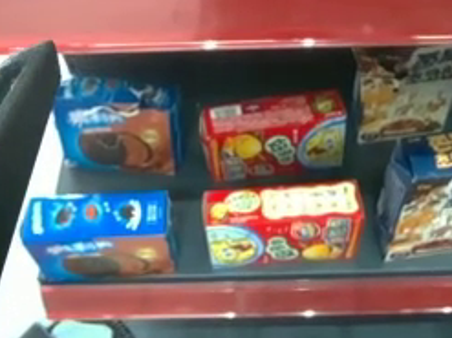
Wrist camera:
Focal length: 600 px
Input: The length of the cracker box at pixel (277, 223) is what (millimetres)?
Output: Around 132 mm long.
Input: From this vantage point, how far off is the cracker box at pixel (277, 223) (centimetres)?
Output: It's about 50.4 cm away.
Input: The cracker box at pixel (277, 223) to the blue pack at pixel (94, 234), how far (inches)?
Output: roughly 6.0 in
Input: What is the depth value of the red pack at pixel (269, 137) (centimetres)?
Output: About 57.2 cm.
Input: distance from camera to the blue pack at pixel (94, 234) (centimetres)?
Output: Roughly 49.9 cm.
